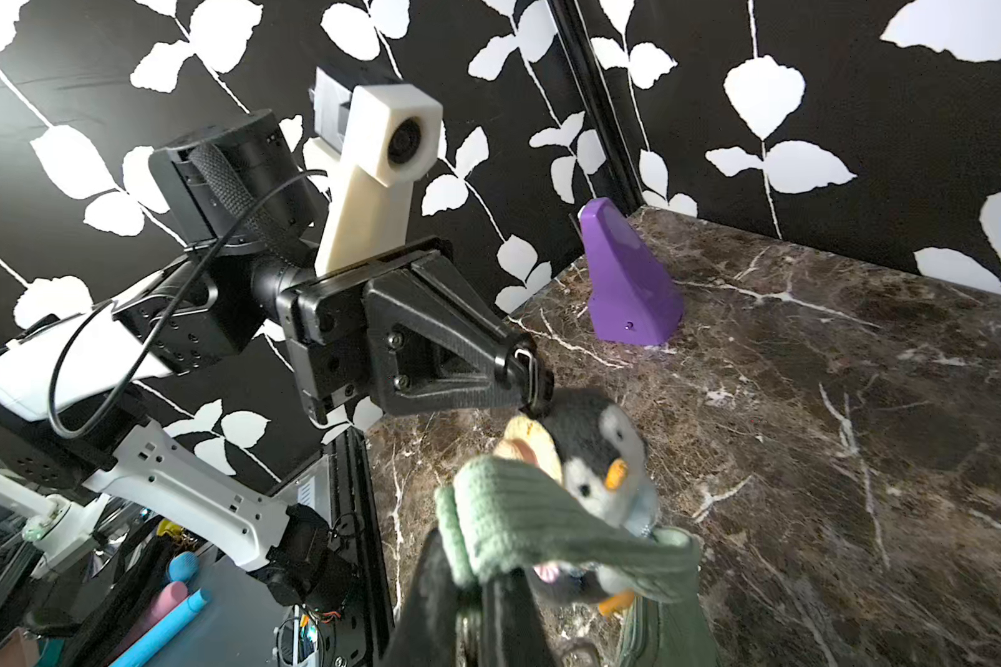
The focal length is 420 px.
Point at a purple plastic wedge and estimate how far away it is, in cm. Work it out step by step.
Position in the image: (638, 307)
Edges: (627, 222), (640, 344)
Apparent span = √((640 − 627)² + (344 − 222)²) = 123 px
Real span ≈ 16.2 cm
Depth = focal length × real span ÷ apparent span = 420 × 16.2 ÷ 123 = 55.3 cm
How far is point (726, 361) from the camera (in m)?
0.512
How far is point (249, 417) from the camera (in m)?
0.778
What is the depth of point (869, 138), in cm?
43.5
